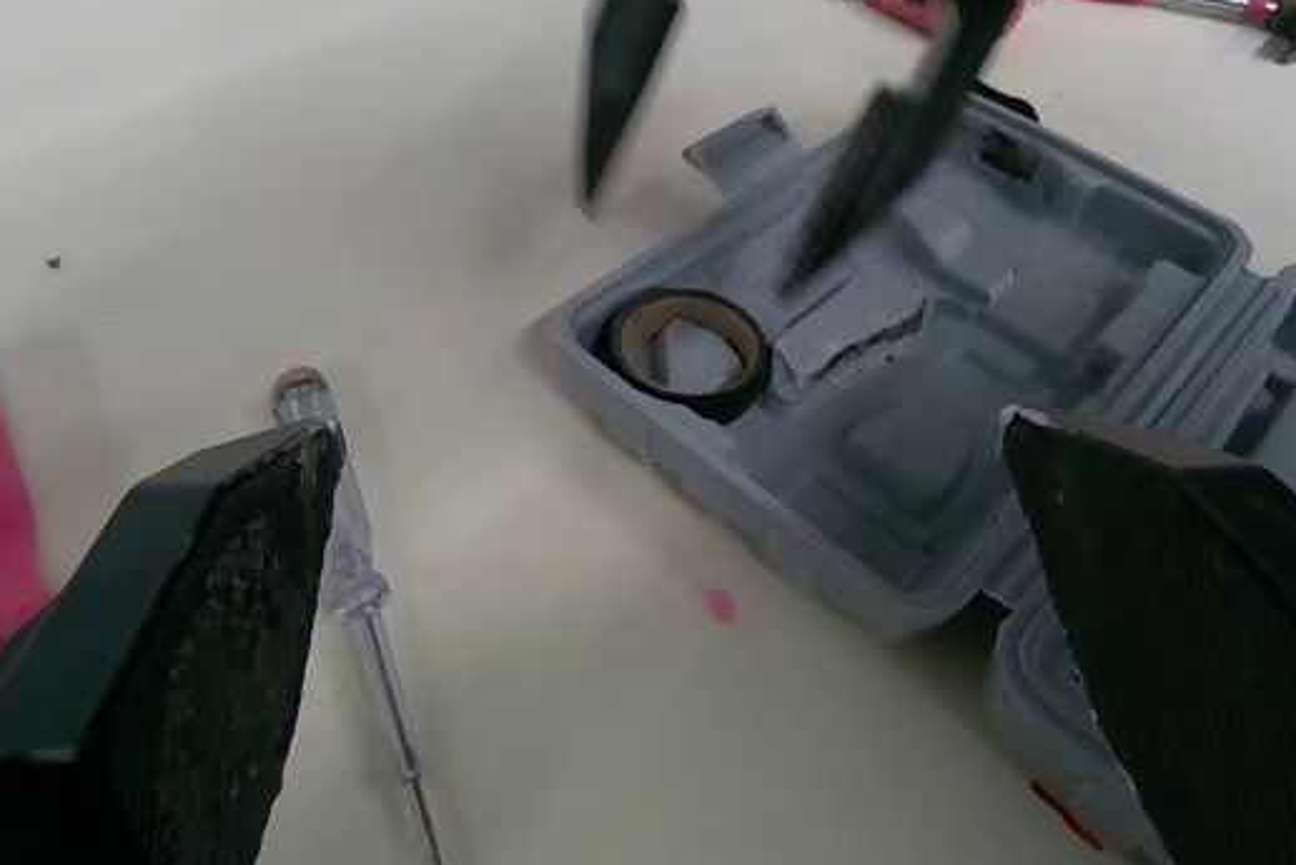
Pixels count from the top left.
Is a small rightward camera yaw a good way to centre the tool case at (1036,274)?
Yes.

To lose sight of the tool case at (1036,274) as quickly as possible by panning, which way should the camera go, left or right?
Left.

